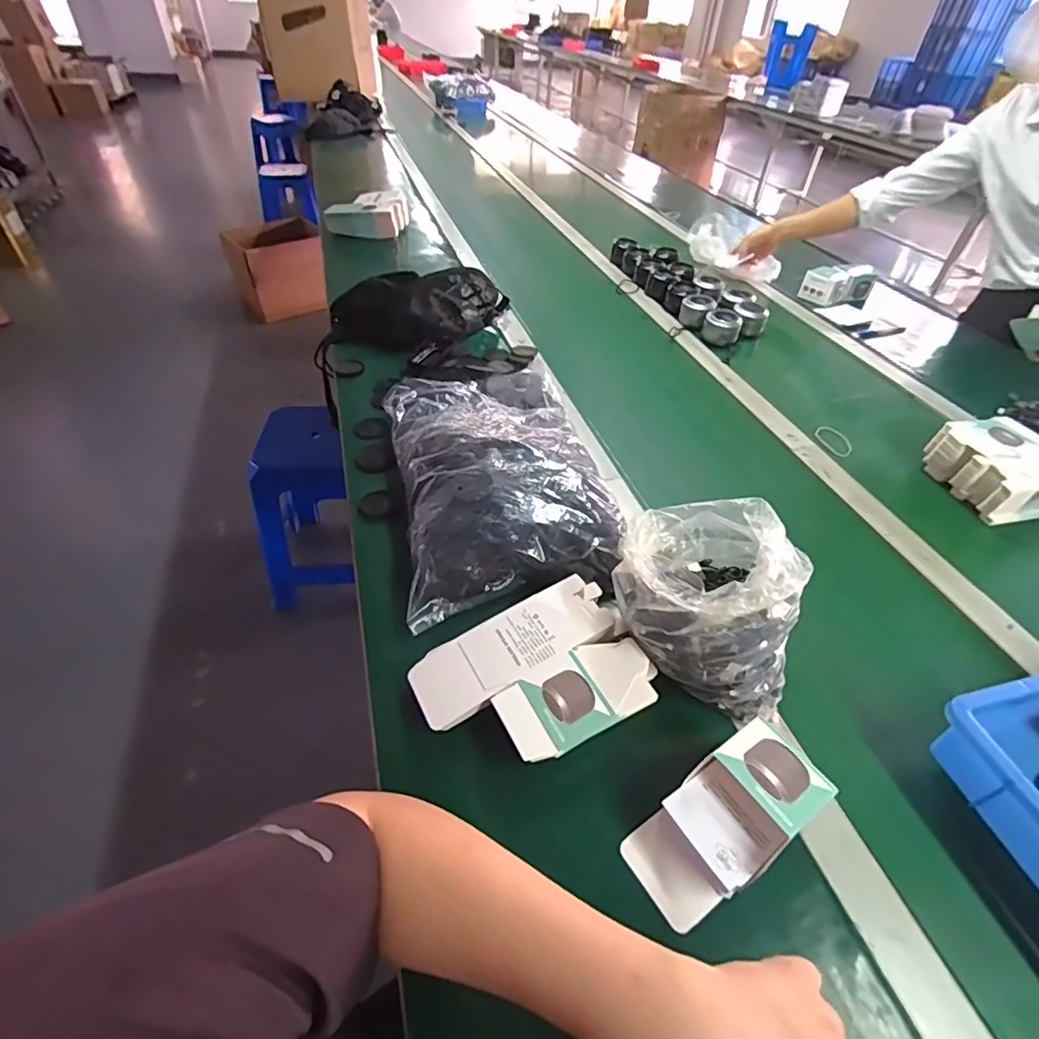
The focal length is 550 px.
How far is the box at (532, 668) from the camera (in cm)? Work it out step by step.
Edge pixels: (429, 726), (621, 619)
Real span ≈ 21.7 cm
Apparent span = √((621 - 429)² + (726 - 619)²) = 220 px
Distance from the camera = focal length · real span / apparent span = 550 · 21.7 / 220 = 54.2 cm
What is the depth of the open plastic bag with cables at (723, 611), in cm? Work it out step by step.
Edge pixels: (736, 498), (736, 724)
Real span ≈ 22.7 cm
Apparent span = 724 - 498 = 226 px
Distance from the camera = focal length · real span / apparent span = 550 · 22.7 / 226 = 55.2 cm
